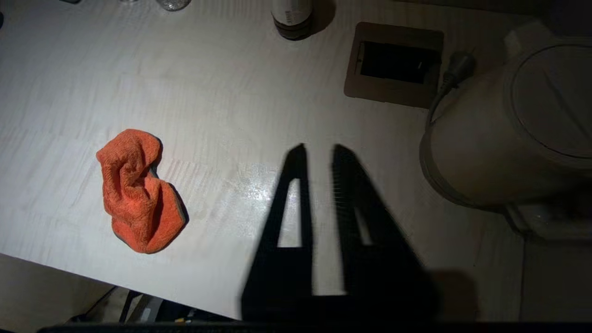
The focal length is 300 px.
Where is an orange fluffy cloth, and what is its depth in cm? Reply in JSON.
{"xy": [142, 202], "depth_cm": 39.6}
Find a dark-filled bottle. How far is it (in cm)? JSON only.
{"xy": [290, 26], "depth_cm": 45.7}
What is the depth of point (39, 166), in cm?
48.8
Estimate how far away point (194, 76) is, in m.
0.496
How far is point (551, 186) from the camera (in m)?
0.272
